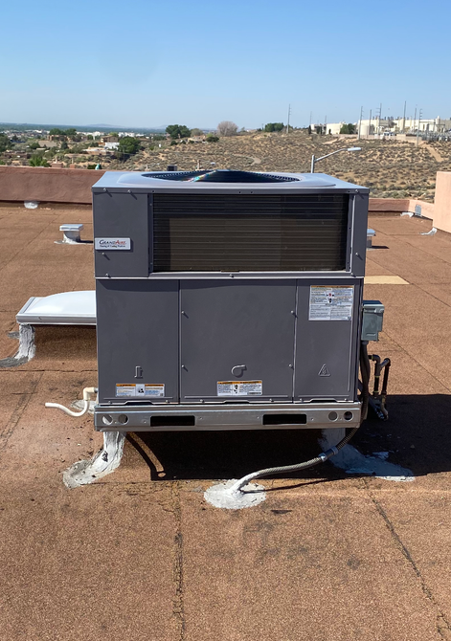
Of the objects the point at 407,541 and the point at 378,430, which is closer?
the point at 407,541

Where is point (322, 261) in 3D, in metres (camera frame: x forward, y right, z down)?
(5.29, 0.74, -0.45)

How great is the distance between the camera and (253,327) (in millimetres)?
5328

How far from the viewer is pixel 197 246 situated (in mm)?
5203

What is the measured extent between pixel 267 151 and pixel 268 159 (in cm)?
622

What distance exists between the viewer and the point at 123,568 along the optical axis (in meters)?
4.50

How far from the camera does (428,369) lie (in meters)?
8.58

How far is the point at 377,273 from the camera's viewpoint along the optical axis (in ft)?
48.7

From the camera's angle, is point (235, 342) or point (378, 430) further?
point (378, 430)

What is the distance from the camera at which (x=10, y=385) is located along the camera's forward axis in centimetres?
779

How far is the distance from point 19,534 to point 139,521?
840 mm

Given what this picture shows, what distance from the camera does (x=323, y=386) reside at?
5484 millimetres

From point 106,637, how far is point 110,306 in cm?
231

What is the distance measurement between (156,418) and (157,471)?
2.37 feet

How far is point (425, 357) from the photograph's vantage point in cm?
902

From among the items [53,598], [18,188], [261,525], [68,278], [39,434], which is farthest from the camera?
[18,188]

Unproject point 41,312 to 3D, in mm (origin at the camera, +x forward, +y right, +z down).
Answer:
(8445, -2241, -99)

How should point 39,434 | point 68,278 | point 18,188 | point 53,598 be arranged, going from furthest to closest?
point 18,188 > point 68,278 > point 39,434 > point 53,598

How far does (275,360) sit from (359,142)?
73689 mm

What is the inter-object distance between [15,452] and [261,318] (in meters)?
2.59

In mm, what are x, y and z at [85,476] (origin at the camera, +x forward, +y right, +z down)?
(5758, -1162, 1301)

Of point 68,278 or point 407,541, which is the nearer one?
point 407,541

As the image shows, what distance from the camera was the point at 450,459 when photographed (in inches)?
245
